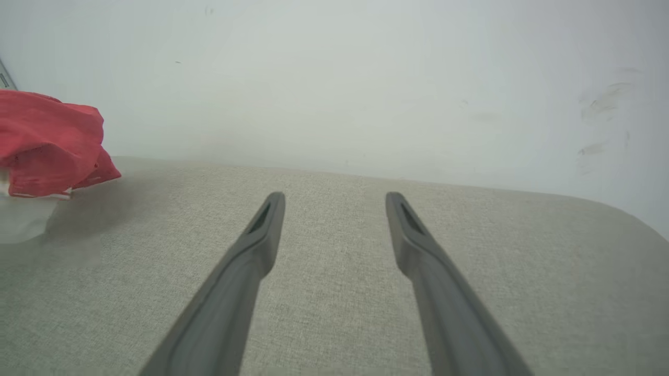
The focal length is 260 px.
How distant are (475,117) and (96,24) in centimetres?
84.6

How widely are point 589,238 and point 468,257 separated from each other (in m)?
0.172

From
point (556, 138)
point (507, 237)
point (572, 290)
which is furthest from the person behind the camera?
point (556, 138)

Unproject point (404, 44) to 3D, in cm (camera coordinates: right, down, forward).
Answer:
(12.9, -25.2, 45.6)

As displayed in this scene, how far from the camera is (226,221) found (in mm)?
316

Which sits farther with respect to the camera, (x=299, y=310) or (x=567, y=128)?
(x=567, y=128)

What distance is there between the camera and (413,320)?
20.8 cm

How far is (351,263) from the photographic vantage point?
0.258 metres

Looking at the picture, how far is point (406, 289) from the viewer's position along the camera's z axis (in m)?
0.233

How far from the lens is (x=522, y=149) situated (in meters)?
0.500

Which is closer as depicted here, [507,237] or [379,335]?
[379,335]

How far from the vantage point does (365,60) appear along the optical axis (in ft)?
1.577

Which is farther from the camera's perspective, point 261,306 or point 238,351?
point 261,306

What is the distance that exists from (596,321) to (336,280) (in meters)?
0.227

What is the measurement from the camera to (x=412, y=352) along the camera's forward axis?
188mm

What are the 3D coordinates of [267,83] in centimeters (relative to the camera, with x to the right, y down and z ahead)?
(-13.6, -21.3, 53.9)

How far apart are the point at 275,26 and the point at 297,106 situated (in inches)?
5.97

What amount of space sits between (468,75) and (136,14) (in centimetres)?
68.5

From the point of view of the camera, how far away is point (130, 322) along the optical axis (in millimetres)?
209

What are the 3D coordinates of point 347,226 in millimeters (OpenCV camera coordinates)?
(18, 50, 307)

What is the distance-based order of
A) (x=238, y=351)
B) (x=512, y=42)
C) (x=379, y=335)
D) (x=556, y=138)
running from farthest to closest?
(x=556, y=138) > (x=512, y=42) > (x=379, y=335) > (x=238, y=351)

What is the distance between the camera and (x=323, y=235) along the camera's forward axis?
0.960ft

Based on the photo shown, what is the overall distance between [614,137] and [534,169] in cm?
14.4
